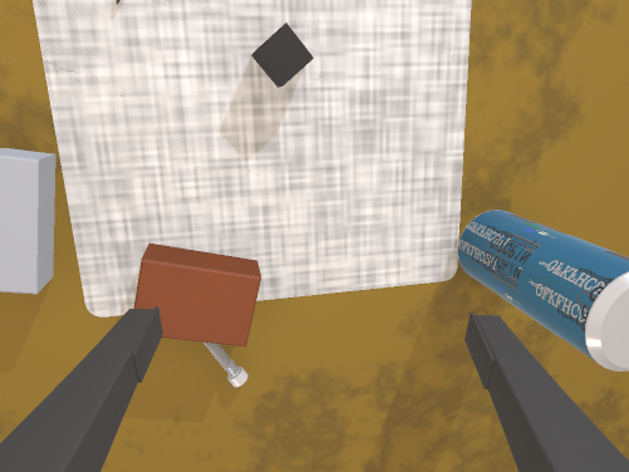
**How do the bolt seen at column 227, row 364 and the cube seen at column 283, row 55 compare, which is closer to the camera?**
The cube

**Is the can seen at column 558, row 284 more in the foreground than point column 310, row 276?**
Yes

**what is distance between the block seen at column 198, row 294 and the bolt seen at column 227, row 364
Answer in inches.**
Approximately 2.7 in

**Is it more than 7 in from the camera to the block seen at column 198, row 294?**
Yes

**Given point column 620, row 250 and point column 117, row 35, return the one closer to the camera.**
Point column 117, row 35

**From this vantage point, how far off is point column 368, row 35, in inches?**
Approximately 11.6 in

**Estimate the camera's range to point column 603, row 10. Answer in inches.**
Approximately 12.6 in

